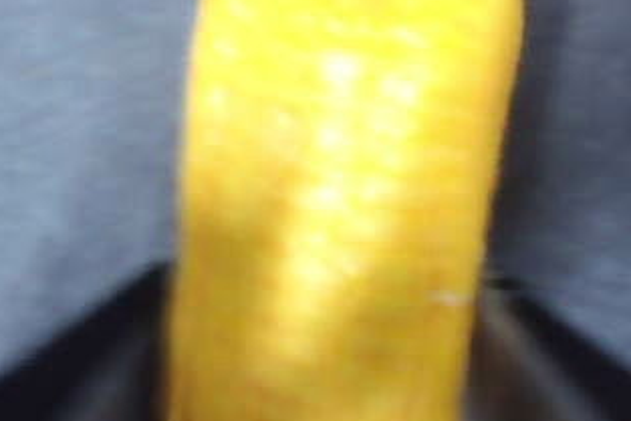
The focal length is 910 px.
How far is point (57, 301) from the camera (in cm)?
14.0
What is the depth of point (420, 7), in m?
0.10
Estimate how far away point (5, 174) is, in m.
0.14
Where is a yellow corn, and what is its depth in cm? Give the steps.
Pixel: (357, 33)
Opposite edges: (181, 213), (481, 248)
Span in the image = √((481 − 181)² + (248 − 213)²) = 302 px
Real span ≈ 3.5 cm
Depth = focal length × real span / span in the image = 910 × 3.5 / 302 = 10.5 cm
